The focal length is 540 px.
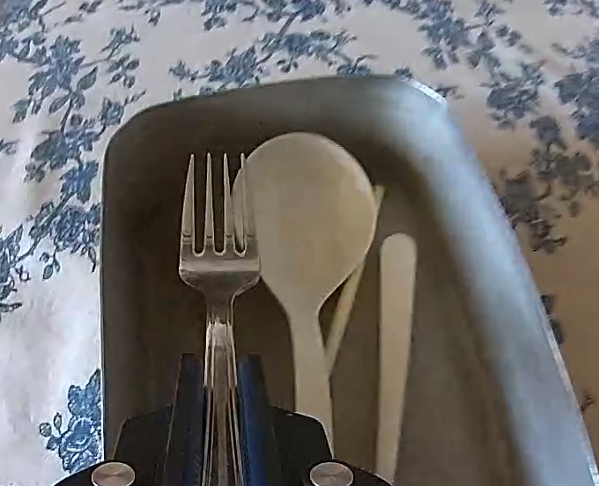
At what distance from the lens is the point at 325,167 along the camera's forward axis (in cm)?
20.2

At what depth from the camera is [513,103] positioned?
26.7 cm

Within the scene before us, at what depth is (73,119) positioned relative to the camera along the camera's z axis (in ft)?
0.85

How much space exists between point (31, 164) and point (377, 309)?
176 millimetres

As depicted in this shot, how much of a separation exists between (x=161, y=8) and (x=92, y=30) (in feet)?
0.15

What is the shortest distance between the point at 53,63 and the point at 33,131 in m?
0.06

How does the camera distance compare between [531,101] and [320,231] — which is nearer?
[320,231]

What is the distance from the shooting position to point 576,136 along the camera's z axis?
255mm

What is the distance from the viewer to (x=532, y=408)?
0.15 metres

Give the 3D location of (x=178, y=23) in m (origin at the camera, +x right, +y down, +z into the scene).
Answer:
(-0.071, -0.134, 0.304)

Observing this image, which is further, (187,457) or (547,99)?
(547,99)

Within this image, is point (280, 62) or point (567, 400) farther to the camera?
point (280, 62)

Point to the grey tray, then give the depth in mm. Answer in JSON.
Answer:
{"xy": [506, 272], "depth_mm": 159}

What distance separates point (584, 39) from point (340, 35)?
169 mm

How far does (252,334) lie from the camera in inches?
7.47

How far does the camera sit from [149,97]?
0.27m

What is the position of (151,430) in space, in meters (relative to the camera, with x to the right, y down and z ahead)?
(-0.028, 0.036, 0.097)

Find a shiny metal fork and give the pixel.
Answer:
(221,395)

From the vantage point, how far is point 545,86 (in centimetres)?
27.6
